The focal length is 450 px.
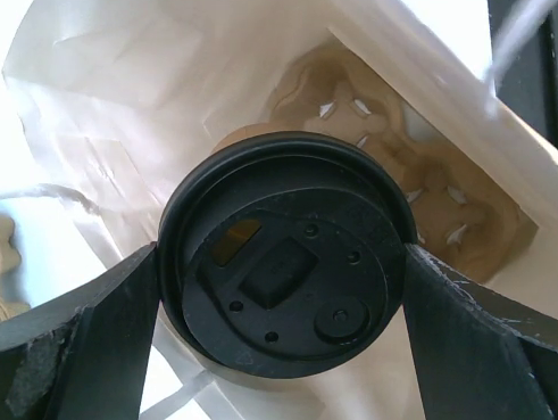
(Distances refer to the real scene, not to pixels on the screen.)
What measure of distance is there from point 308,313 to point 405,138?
215mm

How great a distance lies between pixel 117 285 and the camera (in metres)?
0.11

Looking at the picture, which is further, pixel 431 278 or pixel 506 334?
pixel 431 278

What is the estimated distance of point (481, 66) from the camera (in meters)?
0.35

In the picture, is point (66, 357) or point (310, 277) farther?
point (310, 277)

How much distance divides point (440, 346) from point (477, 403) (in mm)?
21

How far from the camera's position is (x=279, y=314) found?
0.474 feet

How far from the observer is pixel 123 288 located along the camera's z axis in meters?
0.11

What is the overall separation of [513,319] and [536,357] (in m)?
0.02

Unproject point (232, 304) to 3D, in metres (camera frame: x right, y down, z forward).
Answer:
(-0.015, 0.030, 0.143)

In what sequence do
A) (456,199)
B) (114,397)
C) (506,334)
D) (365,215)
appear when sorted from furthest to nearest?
(456,199) > (365,215) > (114,397) > (506,334)

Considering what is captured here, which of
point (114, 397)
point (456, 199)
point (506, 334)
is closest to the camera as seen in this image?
point (506, 334)

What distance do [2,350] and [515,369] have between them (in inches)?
3.22

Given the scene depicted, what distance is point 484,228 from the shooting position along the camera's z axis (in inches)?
13.27

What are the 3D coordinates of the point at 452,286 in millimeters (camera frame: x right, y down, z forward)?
(42, 18, 106)

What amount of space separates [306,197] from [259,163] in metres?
0.02

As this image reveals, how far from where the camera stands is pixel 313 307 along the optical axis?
0.14m

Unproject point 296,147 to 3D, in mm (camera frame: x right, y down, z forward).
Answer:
(5, -20, 139)

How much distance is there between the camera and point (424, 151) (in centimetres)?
33.4

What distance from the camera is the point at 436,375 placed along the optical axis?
111mm

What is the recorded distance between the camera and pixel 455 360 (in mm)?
100

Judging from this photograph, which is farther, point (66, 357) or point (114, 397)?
point (114, 397)

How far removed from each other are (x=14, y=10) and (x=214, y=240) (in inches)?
22.18
